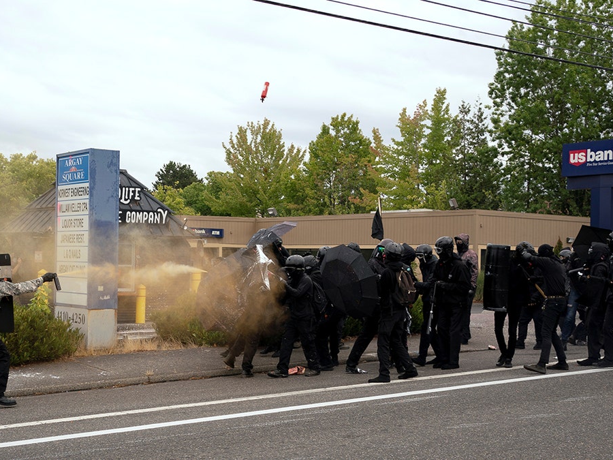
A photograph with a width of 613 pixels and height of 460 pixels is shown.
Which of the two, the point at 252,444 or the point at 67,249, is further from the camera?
the point at 67,249

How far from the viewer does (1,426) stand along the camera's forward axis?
731 cm

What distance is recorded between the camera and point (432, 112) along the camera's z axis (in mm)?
47192

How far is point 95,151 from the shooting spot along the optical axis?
41.4 ft

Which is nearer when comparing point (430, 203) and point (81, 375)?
point (81, 375)

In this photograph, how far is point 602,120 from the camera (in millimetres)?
46881

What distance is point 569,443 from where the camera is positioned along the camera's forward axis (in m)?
6.56

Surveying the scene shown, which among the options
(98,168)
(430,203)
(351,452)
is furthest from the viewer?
(430,203)

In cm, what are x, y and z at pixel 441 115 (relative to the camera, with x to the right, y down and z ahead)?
(872, -741, 4703)

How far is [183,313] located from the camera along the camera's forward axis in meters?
13.2

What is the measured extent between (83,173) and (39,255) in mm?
8503

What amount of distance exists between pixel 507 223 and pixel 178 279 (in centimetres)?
1796

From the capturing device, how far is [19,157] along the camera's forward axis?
67.2 m

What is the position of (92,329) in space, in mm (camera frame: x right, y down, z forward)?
(-3603, 1678, 12315)

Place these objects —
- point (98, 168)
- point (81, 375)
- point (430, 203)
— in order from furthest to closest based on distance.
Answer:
1. point (430, 203)
2. point (98, 168)
3. point (81, 375)

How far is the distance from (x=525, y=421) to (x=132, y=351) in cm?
714

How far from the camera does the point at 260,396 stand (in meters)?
8.96

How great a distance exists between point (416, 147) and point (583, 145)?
21601mm

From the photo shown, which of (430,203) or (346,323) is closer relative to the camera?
(346,323)

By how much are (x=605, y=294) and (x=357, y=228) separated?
2650cm

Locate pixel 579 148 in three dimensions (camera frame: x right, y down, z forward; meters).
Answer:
(9.78, -2.90, 25.89)

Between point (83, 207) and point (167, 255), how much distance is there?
9552 mm

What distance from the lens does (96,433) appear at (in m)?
6.98
